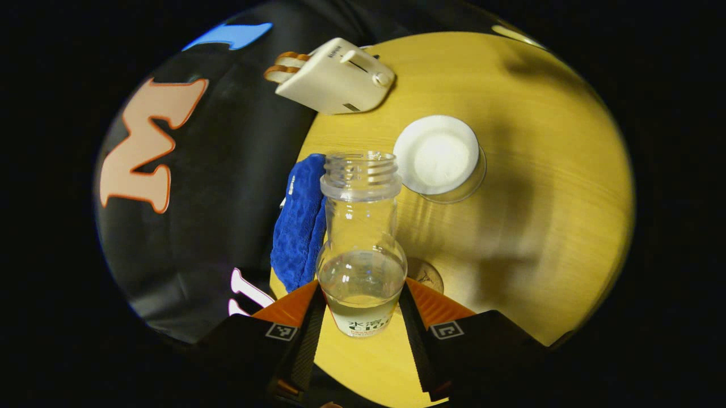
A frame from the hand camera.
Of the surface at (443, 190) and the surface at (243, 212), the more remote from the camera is the surface at (243, 212).
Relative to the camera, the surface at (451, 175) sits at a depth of 14.9 centimeters.
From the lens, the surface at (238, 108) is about 30.0 centimeters away.
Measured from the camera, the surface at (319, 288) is 12.4 centimeters away.
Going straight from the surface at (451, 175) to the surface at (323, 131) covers 35.8 centimeters.
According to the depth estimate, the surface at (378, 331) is 12.3 centimeters from the camera.
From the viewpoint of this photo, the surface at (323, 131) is 40.5 centimeters away.
